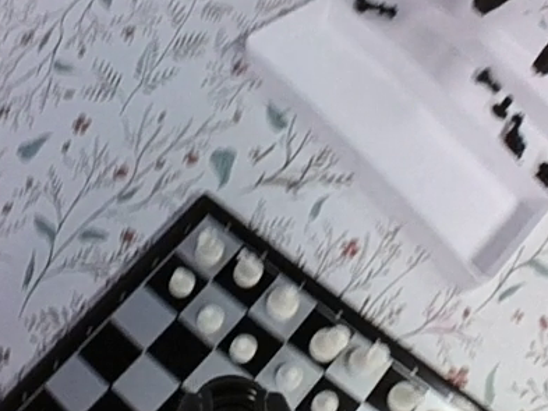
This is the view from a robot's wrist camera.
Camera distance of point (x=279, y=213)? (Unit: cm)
34.7 cm

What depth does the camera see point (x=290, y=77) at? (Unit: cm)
39.0 cm

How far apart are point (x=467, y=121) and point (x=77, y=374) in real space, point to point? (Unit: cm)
34.4 cm

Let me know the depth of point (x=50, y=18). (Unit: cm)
41.5 cm

